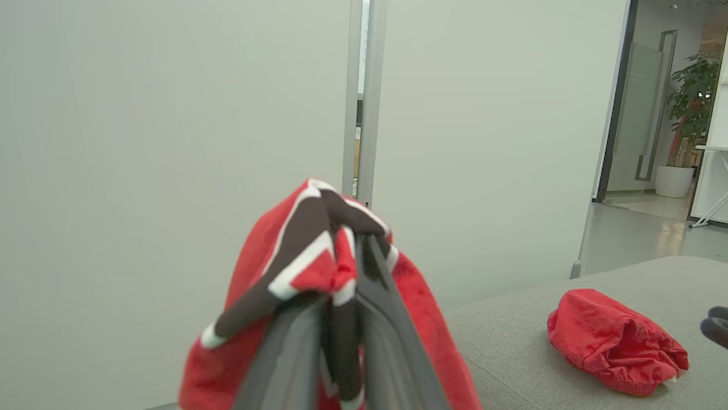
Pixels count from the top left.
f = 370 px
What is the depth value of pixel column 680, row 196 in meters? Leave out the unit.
4.38
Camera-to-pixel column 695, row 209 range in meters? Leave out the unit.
3.35
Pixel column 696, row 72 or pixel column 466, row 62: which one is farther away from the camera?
pixel column 696, row 72
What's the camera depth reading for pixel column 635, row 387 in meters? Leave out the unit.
0.47
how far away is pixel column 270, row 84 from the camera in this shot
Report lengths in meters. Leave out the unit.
0.73
